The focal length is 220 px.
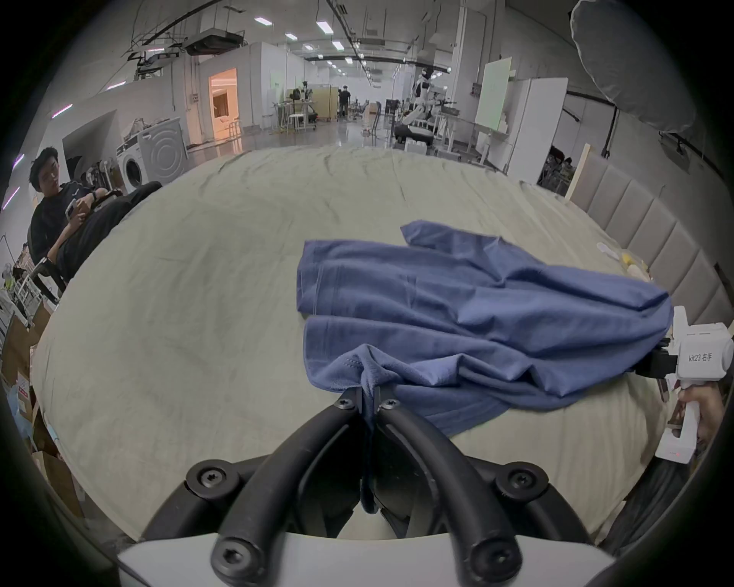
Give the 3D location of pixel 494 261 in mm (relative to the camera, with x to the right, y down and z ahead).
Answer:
(175, -45, 266)

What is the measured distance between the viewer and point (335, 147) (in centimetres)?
74.3

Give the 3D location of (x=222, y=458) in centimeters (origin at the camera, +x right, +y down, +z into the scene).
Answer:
(-11.5, 13.1, 11.5)

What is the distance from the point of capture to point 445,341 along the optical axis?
175 mm

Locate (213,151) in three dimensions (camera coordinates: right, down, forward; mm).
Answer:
(-3467, -3235, 3404)

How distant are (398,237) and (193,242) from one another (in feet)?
1.127

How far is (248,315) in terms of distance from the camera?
0.207 m

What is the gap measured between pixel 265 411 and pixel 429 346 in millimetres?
146

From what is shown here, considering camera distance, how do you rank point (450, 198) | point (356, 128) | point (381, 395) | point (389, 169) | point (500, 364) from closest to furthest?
point (381, 395) → point (500, 364) → point (450, 198) → point (389, 169) → point (356, 128)

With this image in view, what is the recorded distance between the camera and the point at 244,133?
4462mm

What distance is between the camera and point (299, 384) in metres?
0.168

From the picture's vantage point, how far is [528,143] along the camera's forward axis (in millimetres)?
1959

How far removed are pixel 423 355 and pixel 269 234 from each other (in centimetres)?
27.5

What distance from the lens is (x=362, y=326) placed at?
0.183 metres

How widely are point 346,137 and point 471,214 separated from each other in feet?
14.707

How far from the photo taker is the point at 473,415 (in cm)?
14.7

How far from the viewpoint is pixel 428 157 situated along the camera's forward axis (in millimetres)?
748

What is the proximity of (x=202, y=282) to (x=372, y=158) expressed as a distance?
0.639 metres

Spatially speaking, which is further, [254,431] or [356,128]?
[356,128]

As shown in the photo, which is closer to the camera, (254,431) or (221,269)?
(254,431)

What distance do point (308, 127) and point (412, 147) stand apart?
321.8 centimetres

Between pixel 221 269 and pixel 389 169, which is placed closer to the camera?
pixel 221 269

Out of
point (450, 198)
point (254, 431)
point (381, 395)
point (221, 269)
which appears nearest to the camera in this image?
point (381, 395)
